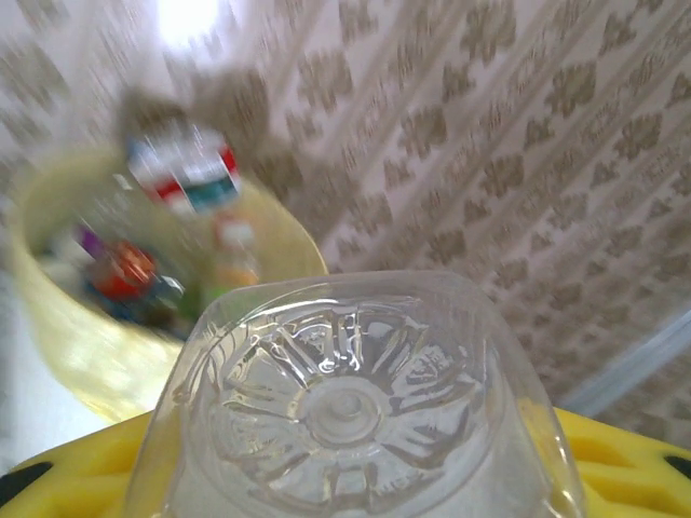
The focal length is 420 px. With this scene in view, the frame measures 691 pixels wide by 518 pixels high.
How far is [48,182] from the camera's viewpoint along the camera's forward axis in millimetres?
354

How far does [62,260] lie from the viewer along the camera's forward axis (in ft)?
1.125

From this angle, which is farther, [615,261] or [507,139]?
[615,261]

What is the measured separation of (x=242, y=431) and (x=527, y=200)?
2.067 ft

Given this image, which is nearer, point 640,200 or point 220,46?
point 220,46

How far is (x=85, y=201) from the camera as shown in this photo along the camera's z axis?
1.319ft

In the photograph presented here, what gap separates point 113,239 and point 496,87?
46.3cm

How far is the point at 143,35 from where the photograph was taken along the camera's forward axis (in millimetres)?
433

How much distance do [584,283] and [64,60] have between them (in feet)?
2.710

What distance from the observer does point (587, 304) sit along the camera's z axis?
2.586ft

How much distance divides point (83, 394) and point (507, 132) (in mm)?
541

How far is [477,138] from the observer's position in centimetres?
55.3

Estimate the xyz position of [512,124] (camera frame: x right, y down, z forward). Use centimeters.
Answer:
(21.4, -17.7, 54.8)

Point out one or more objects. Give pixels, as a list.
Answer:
- clear plastic bottle (347, 417)

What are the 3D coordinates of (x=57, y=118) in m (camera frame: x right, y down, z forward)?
(-0.329, -0.160, 0.470)

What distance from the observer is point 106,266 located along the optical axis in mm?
363

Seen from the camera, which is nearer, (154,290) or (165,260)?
(154,290)

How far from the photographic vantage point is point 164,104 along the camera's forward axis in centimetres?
47.7
